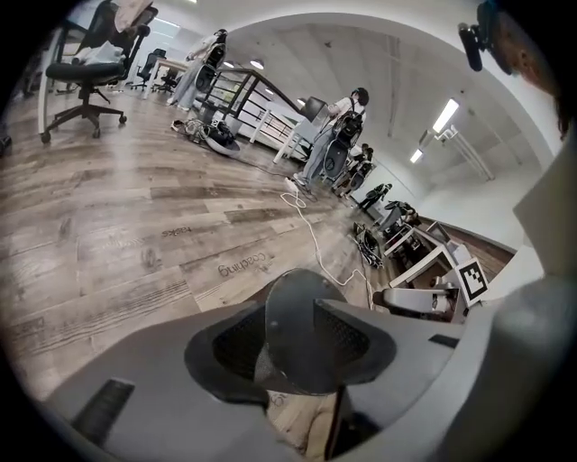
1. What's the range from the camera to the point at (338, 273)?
It's roughly 0.829 meters from the lens.
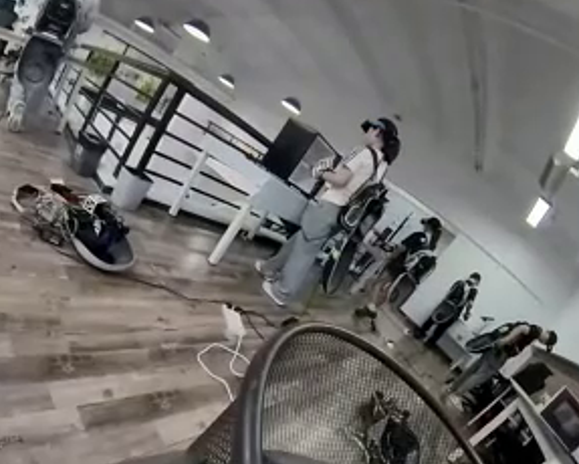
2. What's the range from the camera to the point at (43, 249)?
It's roughly 1.101 meters from the lens.
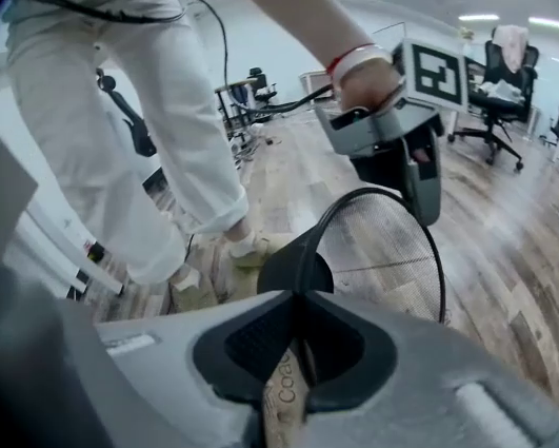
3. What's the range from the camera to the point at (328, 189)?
It's roughly 0.707 meters from the lens.
